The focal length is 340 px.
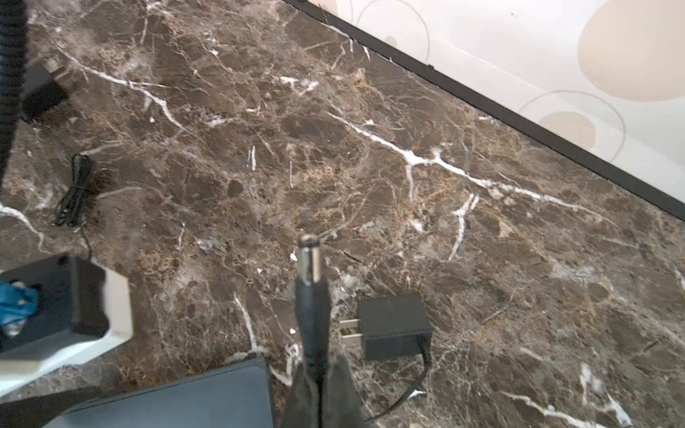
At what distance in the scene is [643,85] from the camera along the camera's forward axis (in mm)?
310

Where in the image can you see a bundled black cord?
(75, 192)

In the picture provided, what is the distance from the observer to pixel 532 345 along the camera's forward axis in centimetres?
28.8

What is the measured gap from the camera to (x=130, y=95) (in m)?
0.35

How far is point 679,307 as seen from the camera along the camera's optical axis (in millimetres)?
308

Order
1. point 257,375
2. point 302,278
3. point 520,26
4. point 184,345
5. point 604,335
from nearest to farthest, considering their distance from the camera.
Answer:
point 302,278 → point 257,375 → point 184,345 → point 604,335 → point 520,26

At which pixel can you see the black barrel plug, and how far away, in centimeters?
[309,288], 7.7 centimeters

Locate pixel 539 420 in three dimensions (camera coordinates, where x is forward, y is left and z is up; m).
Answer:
(0.270, -0.144, -0.141)

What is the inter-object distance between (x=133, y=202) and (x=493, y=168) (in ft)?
1.15

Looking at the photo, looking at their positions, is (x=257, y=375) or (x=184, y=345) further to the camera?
(x=184, y=345)

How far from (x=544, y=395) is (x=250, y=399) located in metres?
0.22

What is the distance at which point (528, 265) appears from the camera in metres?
0.31

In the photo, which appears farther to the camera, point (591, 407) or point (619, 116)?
point (619, 116)

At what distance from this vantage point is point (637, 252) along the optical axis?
32.2 cm

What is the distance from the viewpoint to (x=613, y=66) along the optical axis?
12.31 inches

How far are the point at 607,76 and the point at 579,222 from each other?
13.0 cm

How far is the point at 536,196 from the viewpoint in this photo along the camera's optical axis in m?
0.34

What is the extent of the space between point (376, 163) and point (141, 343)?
250 millimetres

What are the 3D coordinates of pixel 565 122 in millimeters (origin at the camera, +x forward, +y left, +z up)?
(373, -239, 95)
